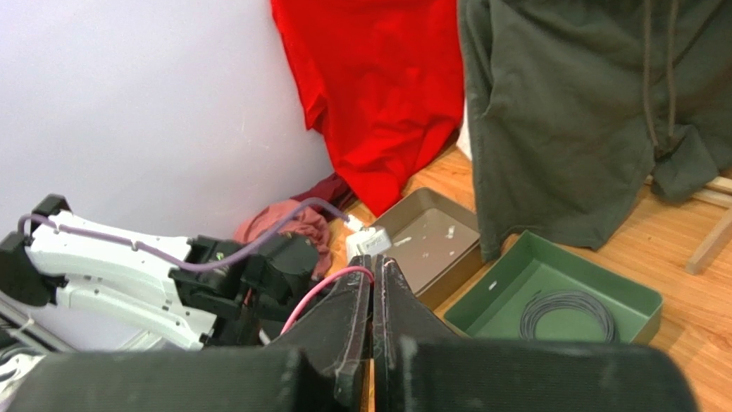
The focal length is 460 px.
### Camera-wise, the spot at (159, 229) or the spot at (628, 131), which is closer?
The spot at (628, 131)

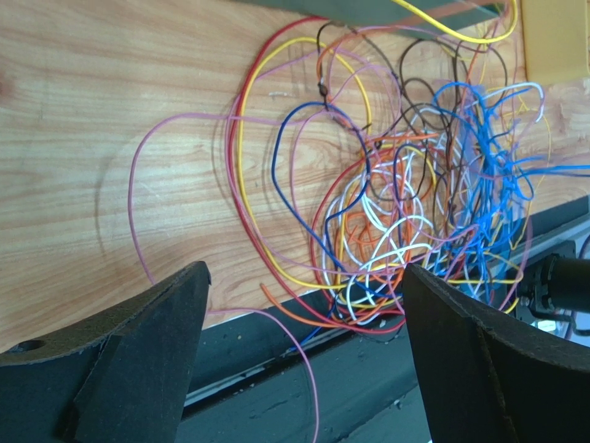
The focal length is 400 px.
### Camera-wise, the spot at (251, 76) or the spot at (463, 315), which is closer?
The spot at (463, 315)

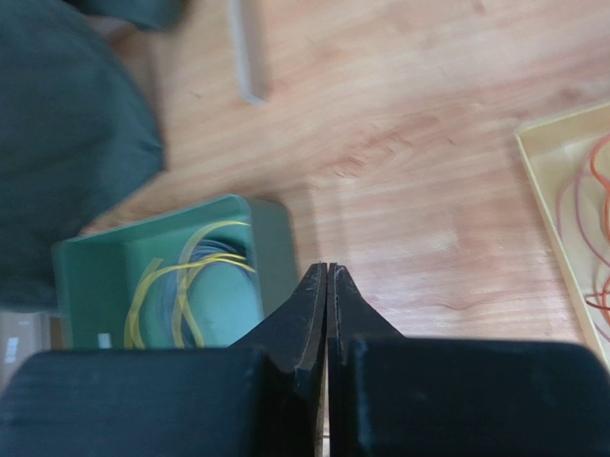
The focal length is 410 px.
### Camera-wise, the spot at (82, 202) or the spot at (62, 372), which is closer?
The spot at (62, 372)

